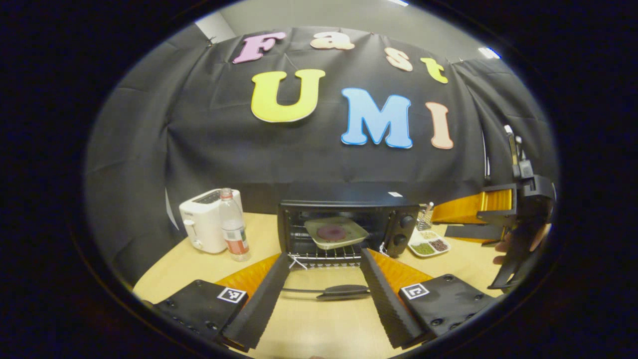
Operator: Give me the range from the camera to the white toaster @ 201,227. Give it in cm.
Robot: Maybe 33.1cm.
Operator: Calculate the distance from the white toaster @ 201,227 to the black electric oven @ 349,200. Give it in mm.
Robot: Roughly 404mm.
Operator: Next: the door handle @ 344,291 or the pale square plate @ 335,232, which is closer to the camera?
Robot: I'd say the door handle.
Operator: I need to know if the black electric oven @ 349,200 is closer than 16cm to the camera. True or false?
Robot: false
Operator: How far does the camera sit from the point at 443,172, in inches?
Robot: It's about 27.5in away.
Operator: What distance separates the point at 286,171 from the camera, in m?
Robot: It's 0.670m away.
